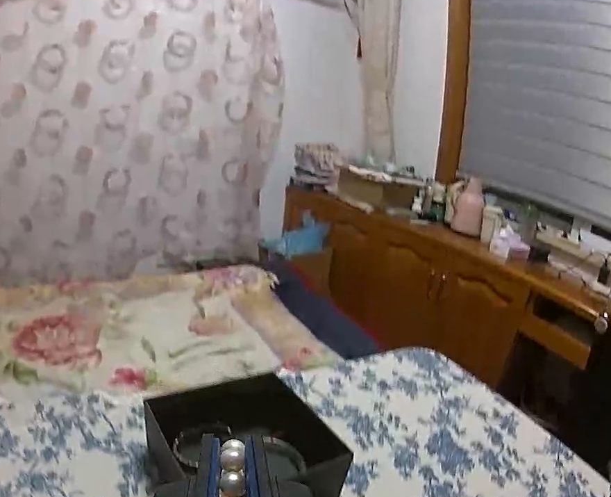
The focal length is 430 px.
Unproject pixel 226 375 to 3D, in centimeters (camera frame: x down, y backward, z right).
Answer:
(29.3, -95.1, -18.3)

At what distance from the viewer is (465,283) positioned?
5.056ft

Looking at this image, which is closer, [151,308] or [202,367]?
[202,367]

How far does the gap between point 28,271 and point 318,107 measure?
1.834m

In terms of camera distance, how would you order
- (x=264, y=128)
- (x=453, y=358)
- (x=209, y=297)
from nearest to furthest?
1. (x=209, y=297)
2. (x=453, y=358)
3. (x=264, y=128)

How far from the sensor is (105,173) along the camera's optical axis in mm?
1901

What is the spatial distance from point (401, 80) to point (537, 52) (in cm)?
81.8

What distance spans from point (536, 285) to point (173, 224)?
171.2 centimetres

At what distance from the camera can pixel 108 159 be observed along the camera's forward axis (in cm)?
189.4

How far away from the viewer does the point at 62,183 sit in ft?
5.864

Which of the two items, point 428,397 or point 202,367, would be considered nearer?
point 428,397

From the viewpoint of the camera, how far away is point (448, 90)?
2.007 meters

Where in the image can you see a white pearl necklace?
(230, 472)

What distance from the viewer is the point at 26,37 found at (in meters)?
1.504

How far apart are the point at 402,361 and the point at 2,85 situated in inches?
77.89

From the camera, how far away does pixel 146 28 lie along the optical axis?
71.56 inches

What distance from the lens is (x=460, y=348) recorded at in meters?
1.548

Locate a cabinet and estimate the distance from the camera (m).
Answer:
(434, 279), 1.659 m

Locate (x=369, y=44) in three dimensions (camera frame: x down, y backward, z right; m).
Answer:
(-1.160, -2.216, 0.391)
